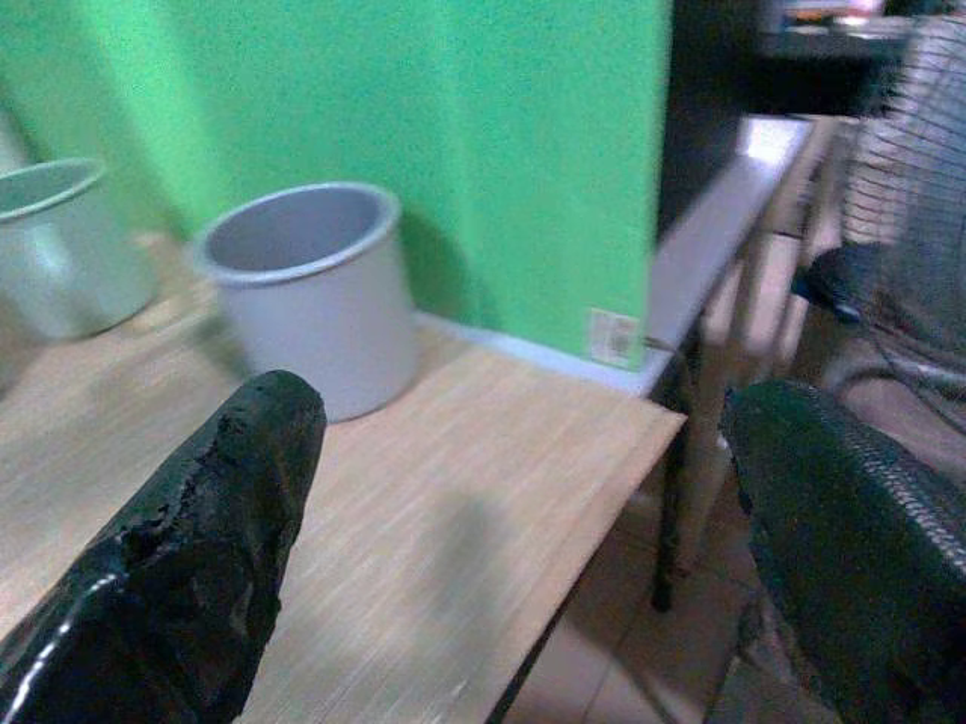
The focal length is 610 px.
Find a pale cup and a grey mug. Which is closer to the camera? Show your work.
Pale cup: at (53, 242), depth: about 30.9 cm
Grey mug: at (310, 294), depth: about 21.6 cm
Depths: 21.6 < 30.9
Closer: grey mug
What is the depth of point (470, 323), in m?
0.30
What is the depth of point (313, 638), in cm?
18.3
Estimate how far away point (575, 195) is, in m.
0.22
